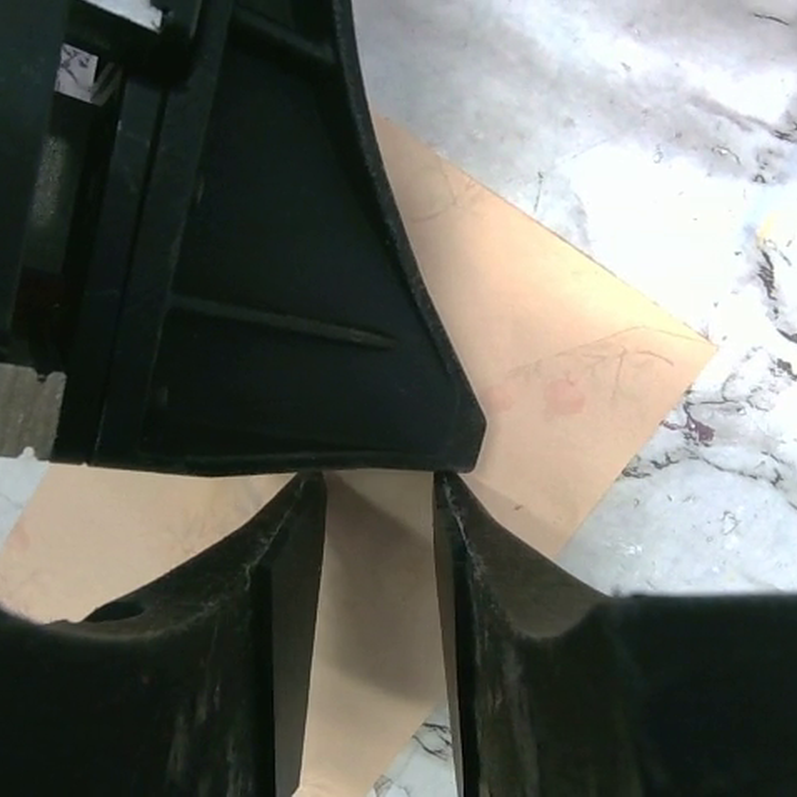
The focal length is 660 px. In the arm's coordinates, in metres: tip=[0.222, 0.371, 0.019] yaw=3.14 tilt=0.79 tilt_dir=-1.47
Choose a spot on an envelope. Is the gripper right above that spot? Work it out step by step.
Envelope: pixel (576, 364)
Going straight down, the gripper lands at: (379, 482)
Error right in the image: about 0.045 m
Error up in the image: about 0.027 m
Image right, in the arm's axes = (cos(yaw), sin(yaw)) = (cos(3.14), sin(3.14)) = (-1.000, 0.002)
Image up, in the arm's axes = (-sin(yaw), cos(yaw)) = (-0.002, -1.000)
Move = error right * image right + error up * image up = 0.045 * (-1.000, 0.002) + 0.027 * (-0.002, -1.000) = (-0.045, -0.027) m
New position = tip + move = (0.222, 0.371) + (-0.045, -0.027) = (0.177, 0.344) m
Distance to move = sqrt((-0.045)^2 + (-0.027)^2) = 0.052 m
Lined up (within 0.02 m)? 0.052 >= 0.02, so no
